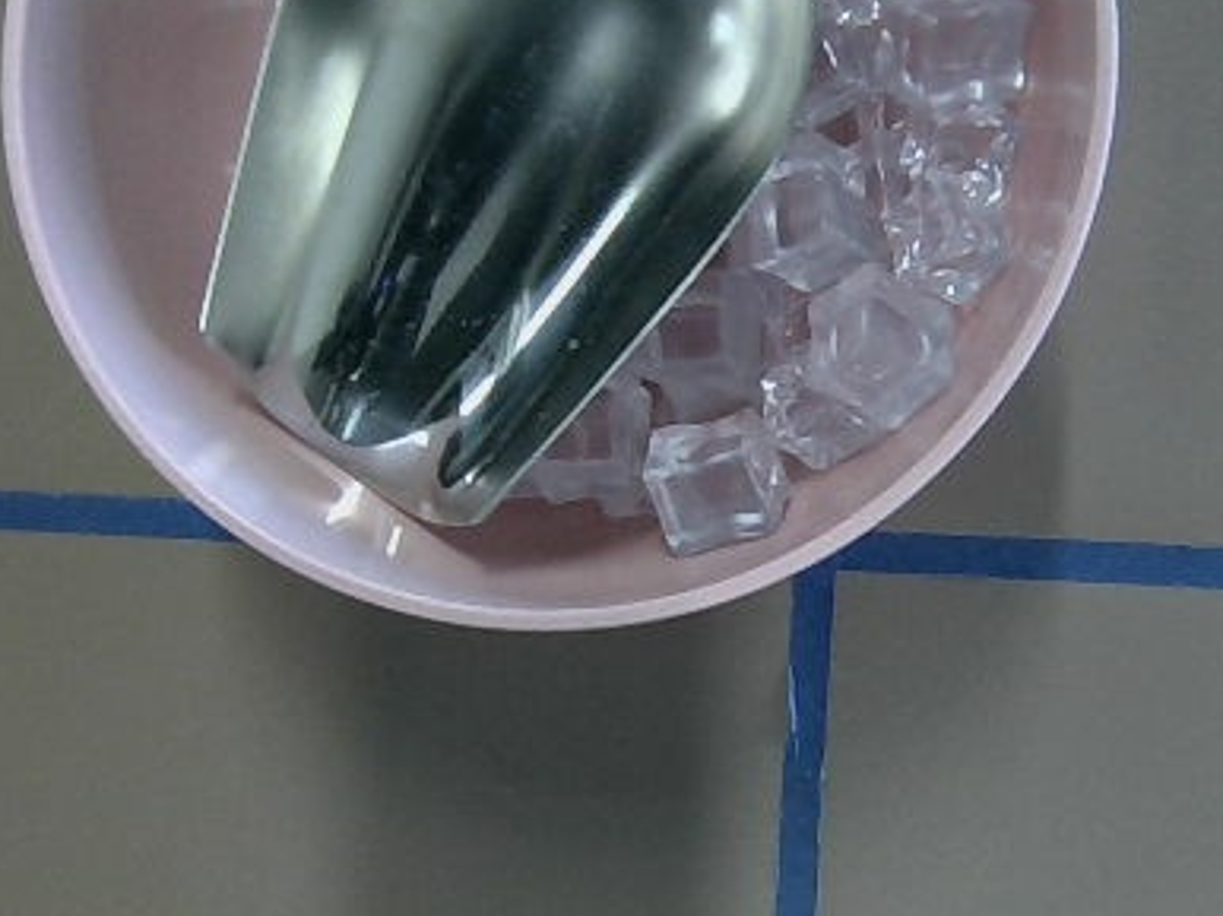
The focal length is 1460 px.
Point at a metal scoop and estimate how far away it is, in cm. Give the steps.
Position in the image: (537, 74)
Endpoints: (253, 102), (733, 220)
Size in pixels = sqrt((733 - 253)^2 + (220 - 102)^2) = 494 px
Physical size ≈ 9.3 cm
Depth = focal length * physical size / size in pixels = 1460 * 9.3 / 494 = 27.5 cm
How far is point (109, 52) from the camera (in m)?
0.285
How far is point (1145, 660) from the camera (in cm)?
34.7
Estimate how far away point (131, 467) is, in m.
0.365
